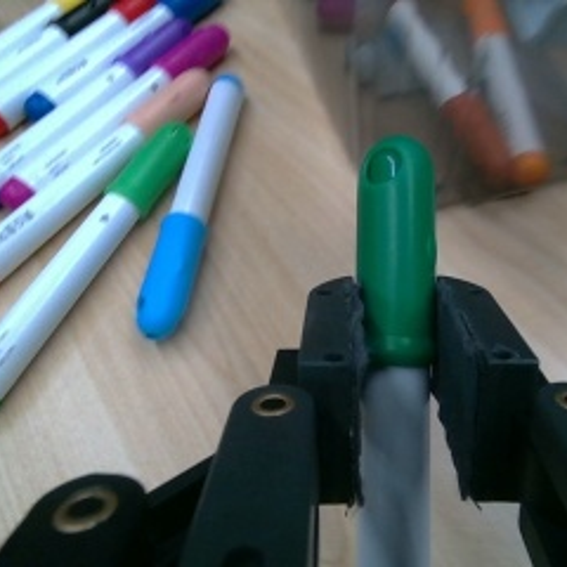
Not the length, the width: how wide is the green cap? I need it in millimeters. 16
